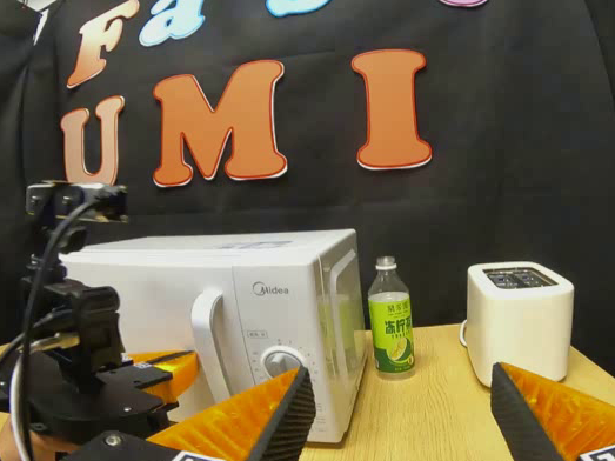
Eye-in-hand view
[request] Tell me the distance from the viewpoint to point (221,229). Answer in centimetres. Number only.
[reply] 86.1
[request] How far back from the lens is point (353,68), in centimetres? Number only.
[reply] 75.8
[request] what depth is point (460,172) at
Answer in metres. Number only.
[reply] 0.727
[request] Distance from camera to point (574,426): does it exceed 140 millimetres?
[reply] No
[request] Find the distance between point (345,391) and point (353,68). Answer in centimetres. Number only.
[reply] 71.8
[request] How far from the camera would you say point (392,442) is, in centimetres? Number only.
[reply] 35.6
